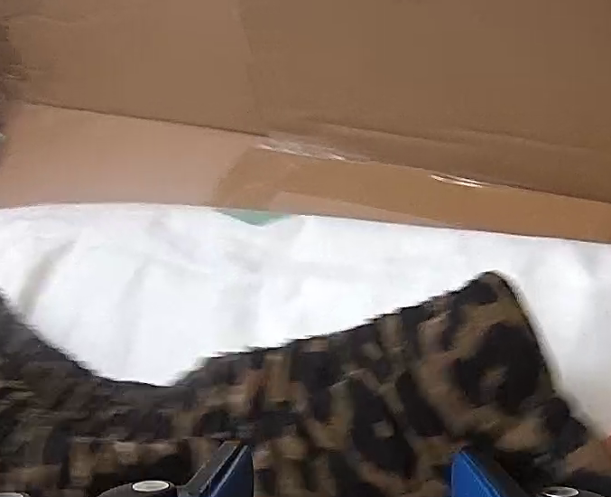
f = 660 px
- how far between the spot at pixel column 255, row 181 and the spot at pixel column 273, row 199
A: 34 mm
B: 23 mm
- B
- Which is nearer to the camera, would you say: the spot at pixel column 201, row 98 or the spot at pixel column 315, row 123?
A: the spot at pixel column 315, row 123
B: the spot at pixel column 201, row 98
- A
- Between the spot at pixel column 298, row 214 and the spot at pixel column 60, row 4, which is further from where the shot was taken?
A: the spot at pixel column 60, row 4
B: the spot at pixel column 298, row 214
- A
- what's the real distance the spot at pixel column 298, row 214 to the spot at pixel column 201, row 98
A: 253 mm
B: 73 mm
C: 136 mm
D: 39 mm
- C
